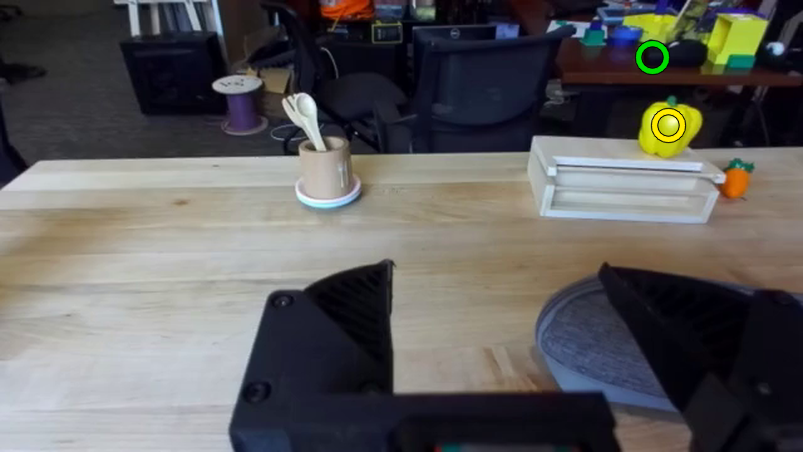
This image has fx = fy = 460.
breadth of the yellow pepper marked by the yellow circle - 0.06 metres.
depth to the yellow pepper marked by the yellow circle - 0.51 metres.
